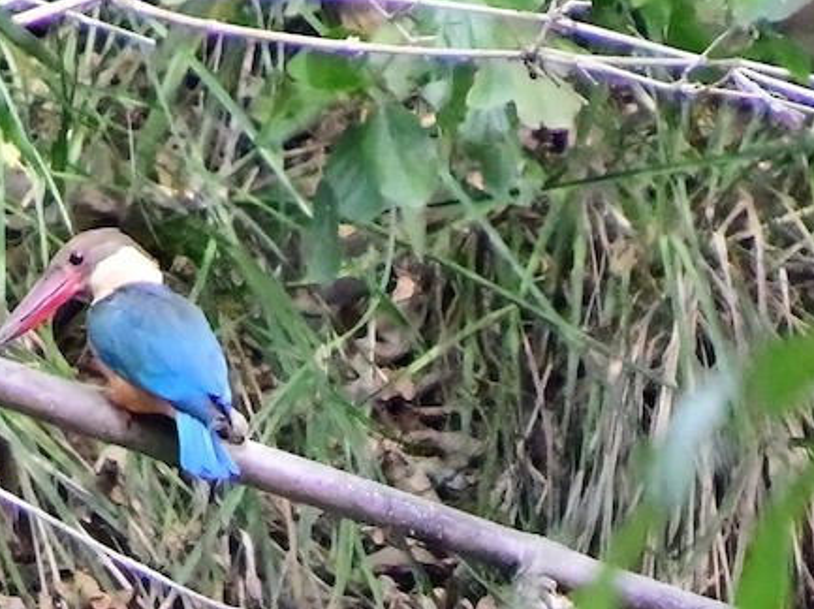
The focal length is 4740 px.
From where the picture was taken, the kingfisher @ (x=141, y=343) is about 4.55 m away.
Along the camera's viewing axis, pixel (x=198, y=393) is 4.47 m out.
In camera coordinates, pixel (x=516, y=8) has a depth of 4.18 m.
